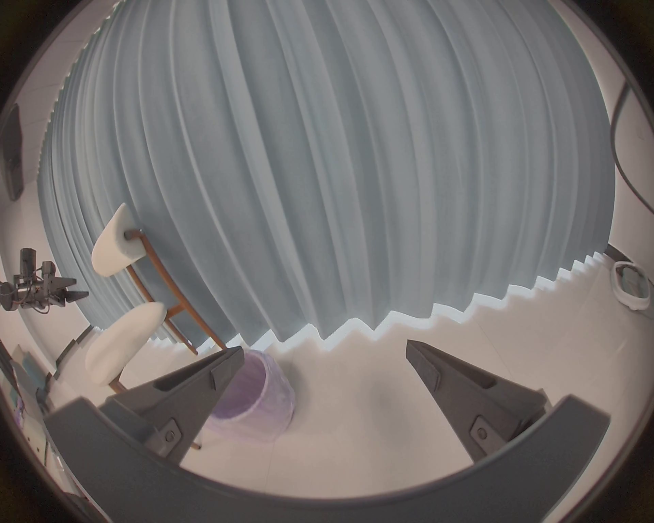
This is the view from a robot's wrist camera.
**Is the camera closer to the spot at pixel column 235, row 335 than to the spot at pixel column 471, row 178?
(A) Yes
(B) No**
B

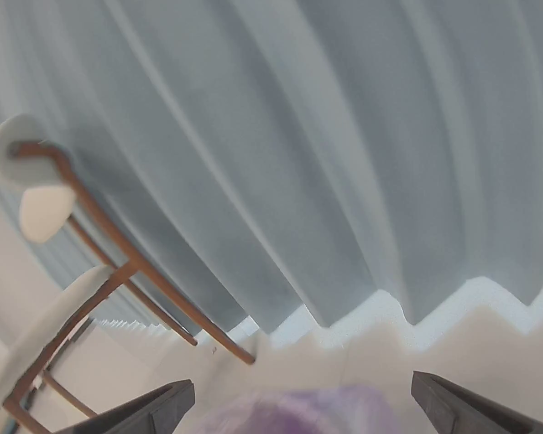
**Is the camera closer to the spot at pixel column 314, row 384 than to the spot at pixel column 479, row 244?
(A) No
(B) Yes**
A

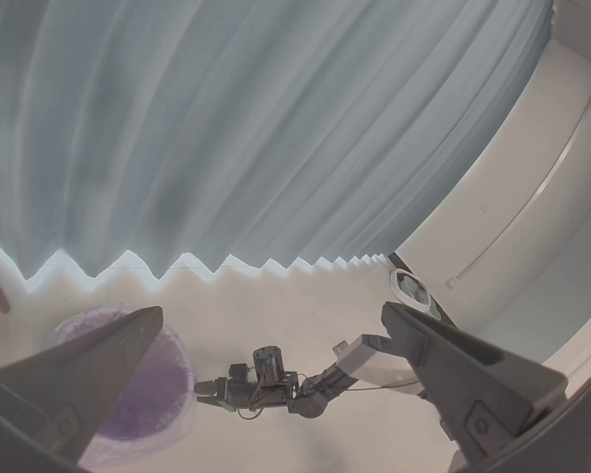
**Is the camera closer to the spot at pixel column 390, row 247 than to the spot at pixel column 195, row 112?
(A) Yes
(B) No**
B

